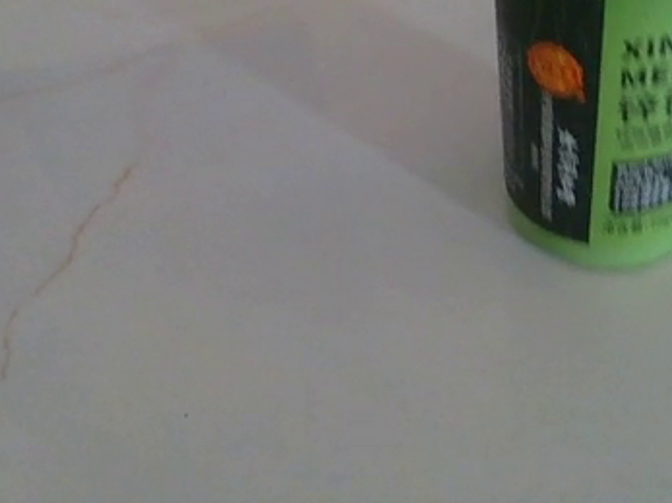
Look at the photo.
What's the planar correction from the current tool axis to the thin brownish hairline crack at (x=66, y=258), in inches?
2.8 inches left / 2.4 inches down
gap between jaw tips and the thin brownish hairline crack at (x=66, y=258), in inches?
Approx. 6.3 inches
